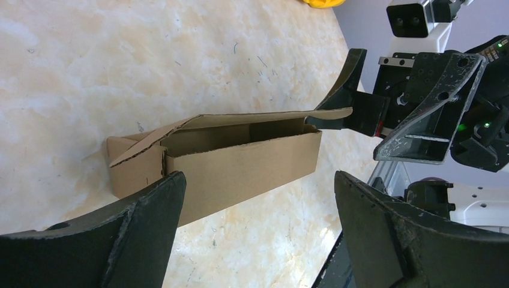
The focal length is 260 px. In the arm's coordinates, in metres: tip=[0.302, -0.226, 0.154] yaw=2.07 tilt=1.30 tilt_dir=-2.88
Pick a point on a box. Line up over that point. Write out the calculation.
Box: pixel (239, 153)
Spot straight below the gripper: (219, 187)
Offset right in the image ≈ 0.010 m
Offset up in the image ≈ 0.024 m
Image right, in the arm's axes = (cos(yaw), sin(yaw)) = (cos(2.07), sin(2.07)) = (-0.479, 0.878)
Image up, in the arm's axes = (-sin(yaw), cos(yaw)) = (-0.878, -0.479)
Move = offset right × image right + offset up × image up = 0.010 × (-0.479, 0.878) + 0.024 × (-0.878, -0.479) = (-0.026, -0.003) m
Target = tip + move = (0.302, -0.226) + (-0.026, -0.003) = (0.276, -0.229) m
Distance to move = √((-0.026)² + (-0.003)²) = 0.026 m
Lined up already (within 0.02 m)? 0.026 ≥ 0.02, so no
